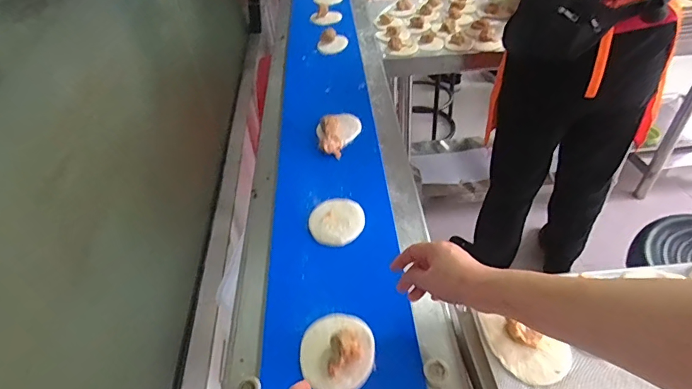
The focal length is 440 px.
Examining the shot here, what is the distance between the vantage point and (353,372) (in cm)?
53.4

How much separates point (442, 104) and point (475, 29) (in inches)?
38.11

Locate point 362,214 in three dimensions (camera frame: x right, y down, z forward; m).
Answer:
(0.028, 0.033, 0.733)

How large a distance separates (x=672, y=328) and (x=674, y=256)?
2.329 feet

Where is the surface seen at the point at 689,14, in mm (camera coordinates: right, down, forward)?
(961, -504, 1234)

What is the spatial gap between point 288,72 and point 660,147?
5.440ft

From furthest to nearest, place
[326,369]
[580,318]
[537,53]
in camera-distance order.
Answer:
[537,53] → [326,369] → [580,318]

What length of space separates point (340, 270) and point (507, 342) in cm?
25.0

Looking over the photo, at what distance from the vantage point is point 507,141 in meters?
1.339

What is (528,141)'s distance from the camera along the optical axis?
131.9 cm

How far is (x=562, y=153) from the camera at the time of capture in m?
1.380

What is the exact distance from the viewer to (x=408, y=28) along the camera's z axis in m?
1.449

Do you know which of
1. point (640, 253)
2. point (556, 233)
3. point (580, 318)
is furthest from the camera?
point (556, 233)

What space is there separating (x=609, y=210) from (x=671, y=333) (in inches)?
72.64

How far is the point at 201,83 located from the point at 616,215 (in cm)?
177.3

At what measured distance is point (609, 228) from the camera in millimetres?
1866

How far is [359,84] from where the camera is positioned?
41.49 inches

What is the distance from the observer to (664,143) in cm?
188.6

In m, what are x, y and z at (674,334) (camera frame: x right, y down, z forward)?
(0.221, 0.094, 0.297)

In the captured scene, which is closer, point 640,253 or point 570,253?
point 640,253

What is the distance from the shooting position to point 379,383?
20.93 inches

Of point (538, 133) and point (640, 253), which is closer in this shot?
point (640, 253)
